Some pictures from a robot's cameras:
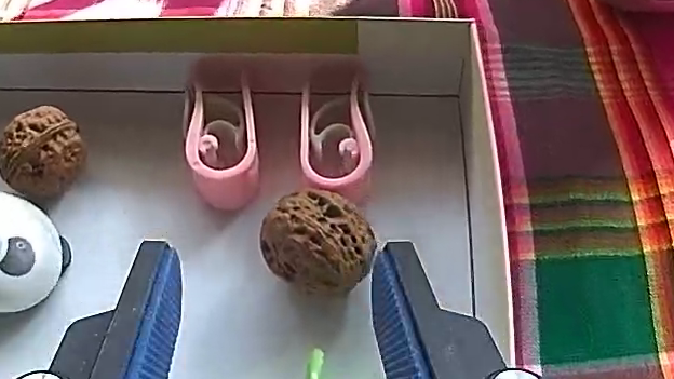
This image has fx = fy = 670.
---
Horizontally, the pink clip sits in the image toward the left.
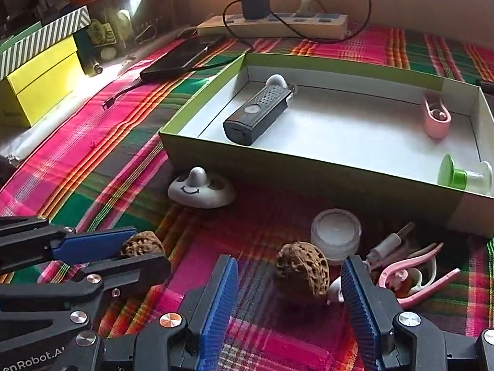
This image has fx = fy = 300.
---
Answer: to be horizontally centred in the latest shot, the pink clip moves left.
